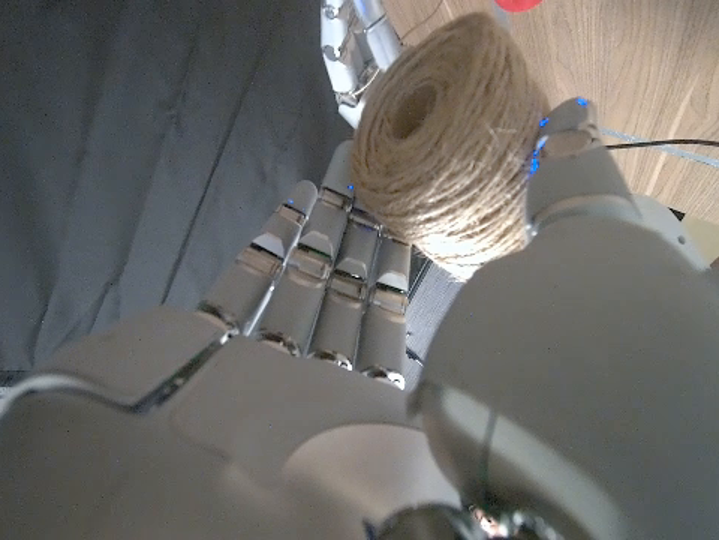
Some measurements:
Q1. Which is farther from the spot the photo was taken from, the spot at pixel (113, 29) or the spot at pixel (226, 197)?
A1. the spot at pixel (226, 197)

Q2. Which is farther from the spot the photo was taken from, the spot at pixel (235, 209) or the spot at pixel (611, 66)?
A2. the spot at pixel (235, 209)

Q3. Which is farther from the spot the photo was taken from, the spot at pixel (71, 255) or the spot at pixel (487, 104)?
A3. the spot at pixel (71, 255)

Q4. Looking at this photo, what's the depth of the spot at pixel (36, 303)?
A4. 0.507 metres

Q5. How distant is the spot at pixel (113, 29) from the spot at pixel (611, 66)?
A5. 0.668 metres

